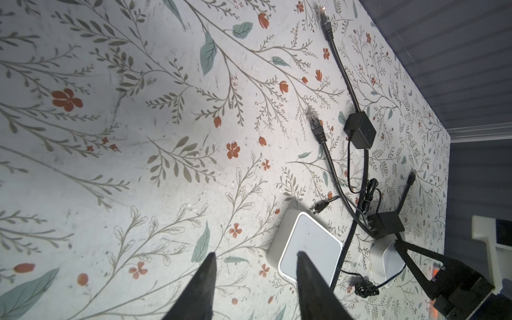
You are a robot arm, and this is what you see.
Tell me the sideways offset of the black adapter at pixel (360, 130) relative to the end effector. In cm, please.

right: 16.7

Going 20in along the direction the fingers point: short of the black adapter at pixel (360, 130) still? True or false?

False.

